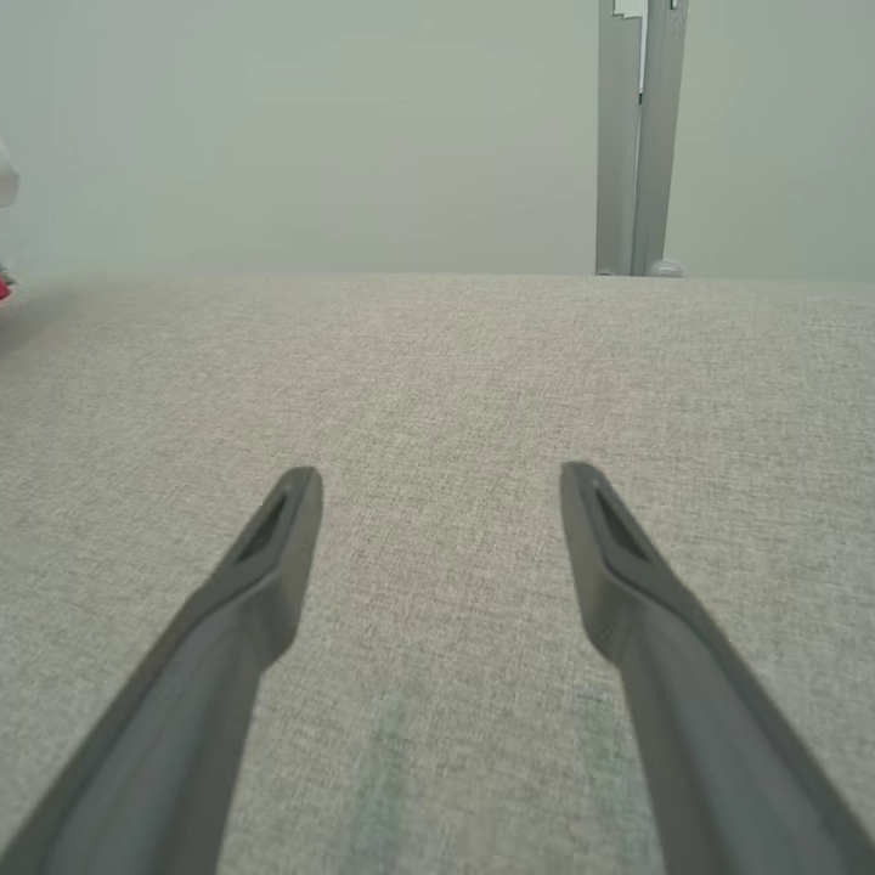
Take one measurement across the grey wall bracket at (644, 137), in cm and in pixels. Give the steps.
Real size ≈ 7.1 cm
Edge pixels: (599, 137), (675, 138)
Apparent size = √((675 - 599)² + (138 - 137)²) = 76 px
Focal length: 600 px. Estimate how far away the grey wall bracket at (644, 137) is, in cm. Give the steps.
Depth = focal length · real size / apparent size = 600 · 7.1 / 76 = 56.1 cm
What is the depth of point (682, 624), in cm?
7.5
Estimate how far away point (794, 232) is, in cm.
57.2
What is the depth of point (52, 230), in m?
0.92
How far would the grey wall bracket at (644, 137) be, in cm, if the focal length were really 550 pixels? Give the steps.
Depth = focal length · real size / apparent size = 550 · 7.1 / 76 = 51.4 cm
